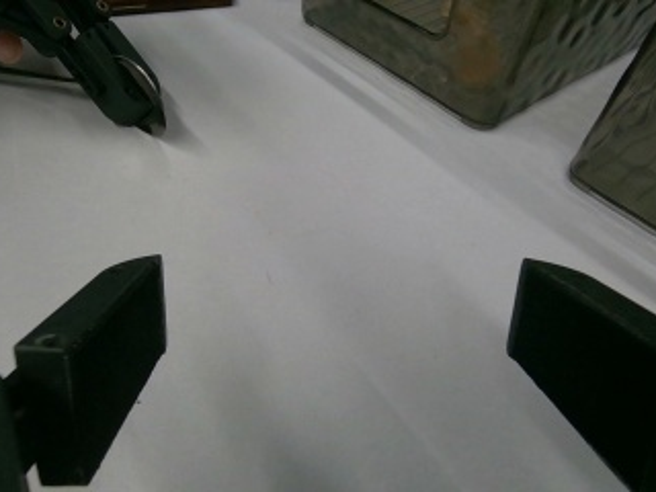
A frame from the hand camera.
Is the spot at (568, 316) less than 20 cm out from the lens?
yes
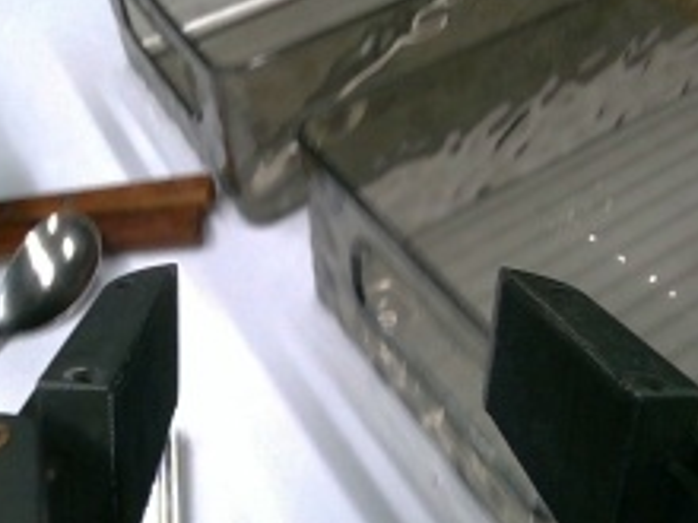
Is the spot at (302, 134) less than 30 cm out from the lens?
yes
